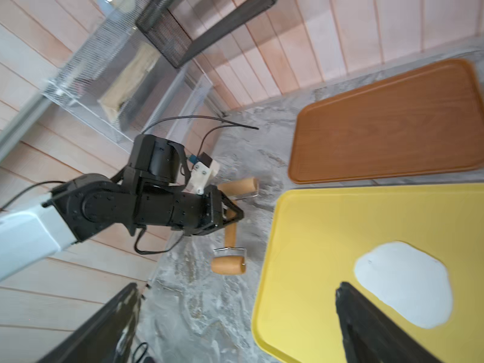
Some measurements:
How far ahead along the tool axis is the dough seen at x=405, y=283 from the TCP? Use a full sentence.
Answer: The forward offset of the dough seen at x=405, y=283 from the gripper's fingertips along the tool axis is 123 mm.
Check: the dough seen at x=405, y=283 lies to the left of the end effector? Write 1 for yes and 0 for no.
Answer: 0
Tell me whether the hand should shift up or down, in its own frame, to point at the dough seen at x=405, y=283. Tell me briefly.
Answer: You'd move down.
